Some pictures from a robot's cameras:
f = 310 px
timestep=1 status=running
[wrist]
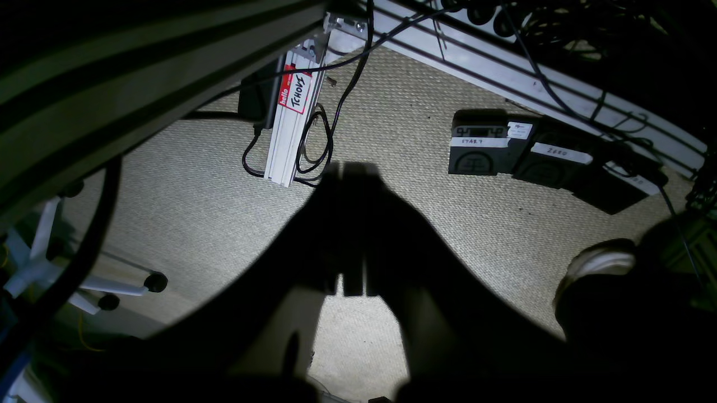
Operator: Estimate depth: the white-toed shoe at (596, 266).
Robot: Roughly 65.1cm
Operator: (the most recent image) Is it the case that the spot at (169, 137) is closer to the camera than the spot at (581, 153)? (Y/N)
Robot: N
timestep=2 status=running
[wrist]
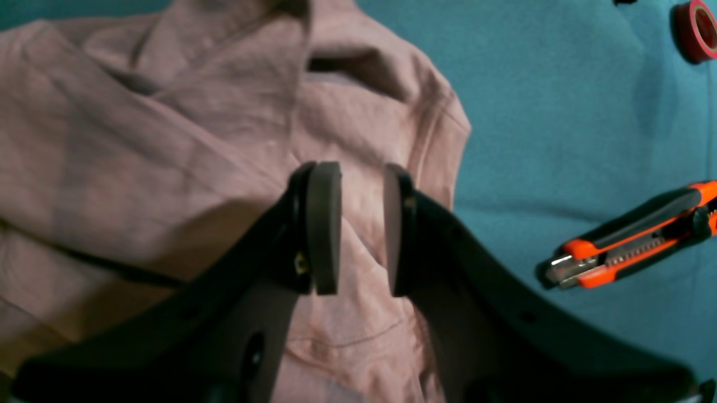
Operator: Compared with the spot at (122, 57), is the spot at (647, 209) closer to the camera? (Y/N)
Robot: N
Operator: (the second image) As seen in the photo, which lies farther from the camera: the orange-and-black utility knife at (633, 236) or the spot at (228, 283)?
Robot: The orange-and-black utility knife at (633, 236)
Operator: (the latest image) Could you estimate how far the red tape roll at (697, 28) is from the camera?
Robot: Roughly 20.7cm
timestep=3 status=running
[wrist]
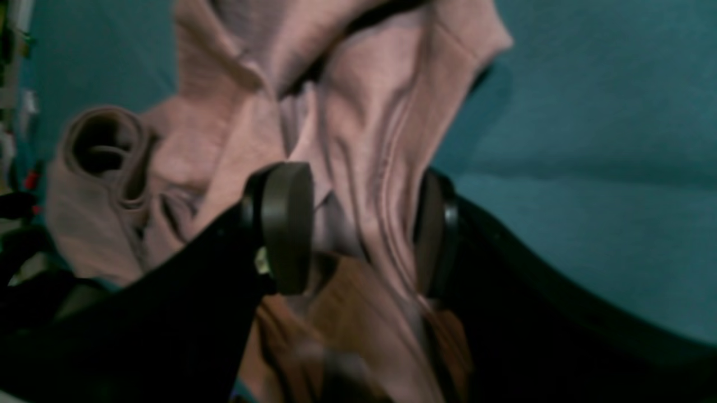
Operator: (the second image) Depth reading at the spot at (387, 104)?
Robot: Roughly 16.9cm
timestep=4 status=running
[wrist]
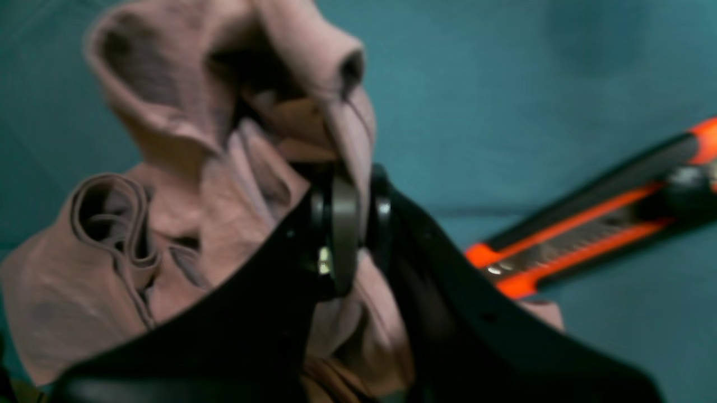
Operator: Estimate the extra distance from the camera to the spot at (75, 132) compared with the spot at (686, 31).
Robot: Roughly 12.9cm
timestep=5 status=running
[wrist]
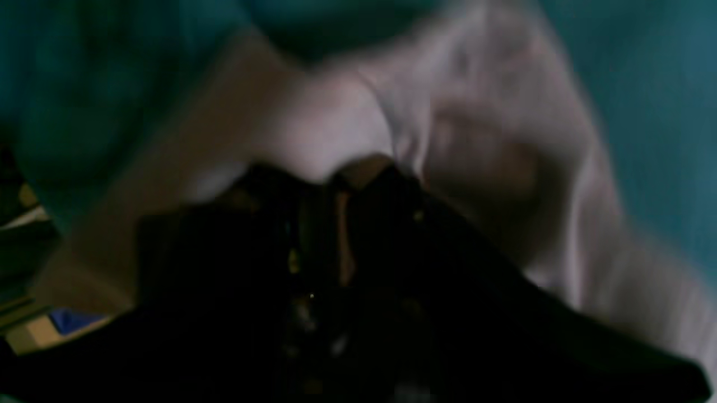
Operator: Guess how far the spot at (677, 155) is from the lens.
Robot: Roughly 10.3cm
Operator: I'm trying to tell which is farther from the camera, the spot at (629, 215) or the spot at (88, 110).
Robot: The spot at (88, 110)
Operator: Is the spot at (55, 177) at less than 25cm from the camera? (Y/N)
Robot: Y
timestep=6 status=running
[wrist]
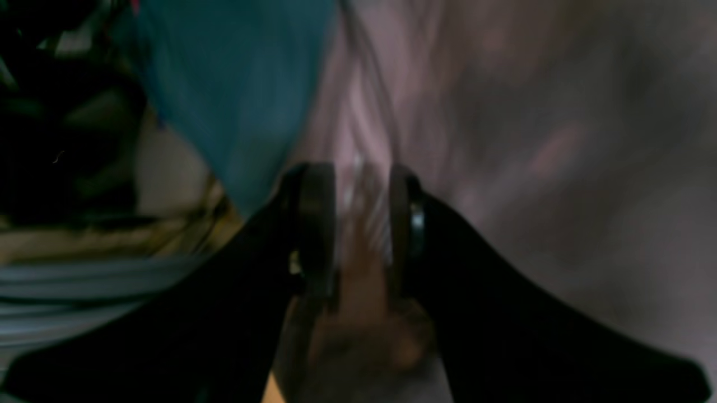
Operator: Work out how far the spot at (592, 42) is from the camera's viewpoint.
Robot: Roughly 10.2cm
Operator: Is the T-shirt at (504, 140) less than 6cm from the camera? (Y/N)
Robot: N
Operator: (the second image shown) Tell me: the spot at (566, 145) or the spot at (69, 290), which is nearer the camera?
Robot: The spot at (69, 290)
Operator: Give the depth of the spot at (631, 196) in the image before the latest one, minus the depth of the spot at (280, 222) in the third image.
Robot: 2.4cm
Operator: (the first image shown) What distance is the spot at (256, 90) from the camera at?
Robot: Roughly 55.2cm
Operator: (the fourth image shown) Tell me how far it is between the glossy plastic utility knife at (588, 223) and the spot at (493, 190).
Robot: Roughly 4.1cm
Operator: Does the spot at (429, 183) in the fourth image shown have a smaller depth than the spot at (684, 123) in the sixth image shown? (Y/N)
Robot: N
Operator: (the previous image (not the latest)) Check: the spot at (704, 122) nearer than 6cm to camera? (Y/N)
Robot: N
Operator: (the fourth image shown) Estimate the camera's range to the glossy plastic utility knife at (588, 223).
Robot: Roughly 13.2cm
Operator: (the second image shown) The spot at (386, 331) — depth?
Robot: Roughly 17.1cm
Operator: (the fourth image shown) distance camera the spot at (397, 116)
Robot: Roughly 16.6cm
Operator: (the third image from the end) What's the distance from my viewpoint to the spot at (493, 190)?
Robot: Roughly 15.4cm
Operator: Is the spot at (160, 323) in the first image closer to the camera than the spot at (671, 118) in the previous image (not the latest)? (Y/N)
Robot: N
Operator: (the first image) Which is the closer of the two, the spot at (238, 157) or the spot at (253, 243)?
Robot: The spot at (238, 157)
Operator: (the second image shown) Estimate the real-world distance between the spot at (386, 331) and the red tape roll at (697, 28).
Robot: Roughly 29.5cm
